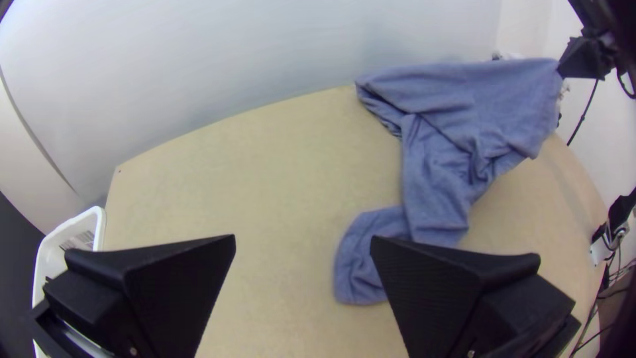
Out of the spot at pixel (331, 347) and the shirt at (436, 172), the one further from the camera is the shirt at (436, 172).
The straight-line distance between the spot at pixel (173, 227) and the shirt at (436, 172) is 16.1 inches.
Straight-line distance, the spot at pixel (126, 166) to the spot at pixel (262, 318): 18.1 inches.
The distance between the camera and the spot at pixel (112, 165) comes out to 21.2 inches.
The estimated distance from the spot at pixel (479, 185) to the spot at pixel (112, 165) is 36.1 inches.
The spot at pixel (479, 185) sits 10.8 inches from the camera.
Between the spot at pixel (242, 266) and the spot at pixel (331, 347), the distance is 5.6 inches.
